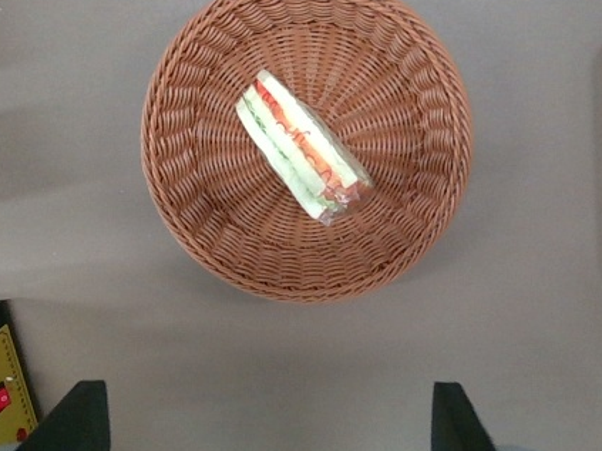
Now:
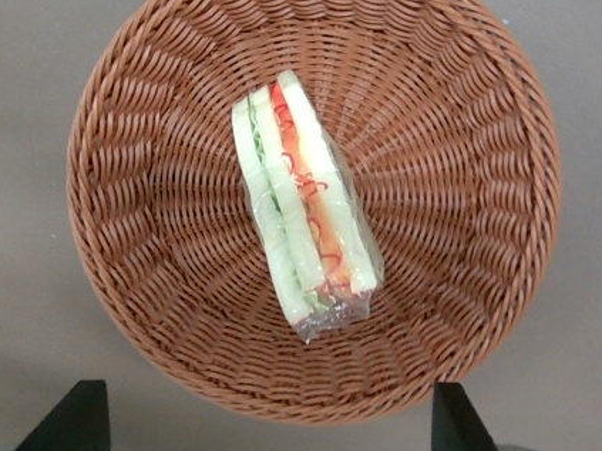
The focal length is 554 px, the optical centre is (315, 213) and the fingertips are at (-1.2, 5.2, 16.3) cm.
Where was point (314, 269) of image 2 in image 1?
[318, 182]
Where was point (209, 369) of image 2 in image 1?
[282, 281]
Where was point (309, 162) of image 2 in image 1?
[294, 122]
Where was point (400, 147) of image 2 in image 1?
[352, 92]
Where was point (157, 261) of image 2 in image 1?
[222, 225]
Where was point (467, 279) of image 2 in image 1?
[430, 163]
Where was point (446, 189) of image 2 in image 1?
[394, 109]
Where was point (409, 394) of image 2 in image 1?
[415, 252]
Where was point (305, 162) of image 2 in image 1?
[291, 123]
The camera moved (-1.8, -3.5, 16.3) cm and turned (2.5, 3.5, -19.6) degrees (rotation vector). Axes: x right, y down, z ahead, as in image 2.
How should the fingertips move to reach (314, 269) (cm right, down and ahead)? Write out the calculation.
In image 1: (318, 182)
Lens distortion: small
With the camera's turn undone = (318, 182) rotated by (-2.5, -3.5, 19.6) degrees = (291, 203)
Disparity in y = 203 - 269 = -66 px
Pixels from centre = 203 - 213 = -10 px
Depth = (focal length · move down - pixels from centre · move ahead) / disparity = (554 · (-3.5) - (-10) · 16.3) / (-66) = (-1939 - (-163)) / (-66) = -1776 / (-66) = 26.9 cm
Right of the camera = (x - centre x) · depth / focal length = (314 - 315) · 26.9 / 554 = 0.0 cm
Down from the camera = (y - centre y) · depth / focal length = (269 - 213) · 26.9 / 554 = 2.7 cm
From the fingertips = (right, down, depth) - fingertips = (0.0, 2.7, 26.9) - (-1.2, 5.2, 16.3) = (1.2, -2.5, 10.6) cm
Between the fingers? no
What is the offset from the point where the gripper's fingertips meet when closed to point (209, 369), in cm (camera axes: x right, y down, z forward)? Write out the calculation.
In image 1: (282, 281)
Lens distortion: small
With the camera's turn undone = (282, 281) rotated by (-2.5, -3.5, 19.6) degrees = (223, 285)
Disparity in y = 285 - 369 = -84 px
Pixels from centre = 285 - 213 = 72 px
Depth = (focal length · move down - pixels from centre · move ahead) / disparity = (554 · (-3.5) - 72 · 16.3) / (-84) = (-1939 - 1173.6) / (-84) = -3112.6 / (-84) = 37.1 cm
Right of the camera = (x - centre x) · depth / focal length = (209 - 315) · 37.1 / 554 = -7.1 cm
Down from the camera = (y - centre y) · depth / focal length = (369 - 213) · 37.1 / 554 = 10.4 cm
From the fingertips = (right, down, depth) - fingertips = (-7.1, 10.4, 37.1) - (-1.2, 5.2, 16.3) = (-5.9, 5.2, 20.8) cm
Between the fingers? no
